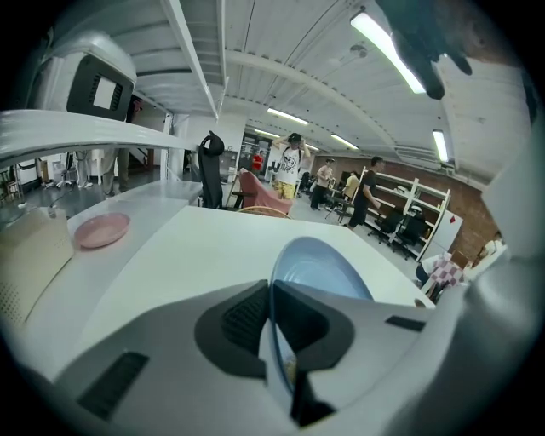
### From where the camera is, is the spot at (265, 117) the more distant one compared to the pink chair at (261, 193)?
Yep

### Are the camera and the spot at (207, 221) less than 0.2 m apart?
Nope

### how about the spot at (169, 210), is it farther than 0.4 m from the camera
Yep

### Which is farther from the spot the photo was taken from, the spot at (219, 106) or the black office chair at (209, 166)? Use a full sentence.
Measured from the camera, the farther of the spot at (219, 106) and the black office chair at (209, 166) is the spot at (219, 106).

### The spot at (207, 221) from the black office chair at (209, 166), distance? Use a full sentence.
Measured in 3D, the distance from the spot at (207, 221) to the black office chair at (209, 166) is 0.64 m.

### Can you tell if the spot at (349, 155) is closer to the camera than the spot at (379, 131)?
Nope

### Give the 3D distance separating the spot at (219, 106) and the pink chair at (261, 193). Reply in plain English.
Straight-line distance, the spot at (219, 106) to the pink chair at (261, 193): 1.18 m.

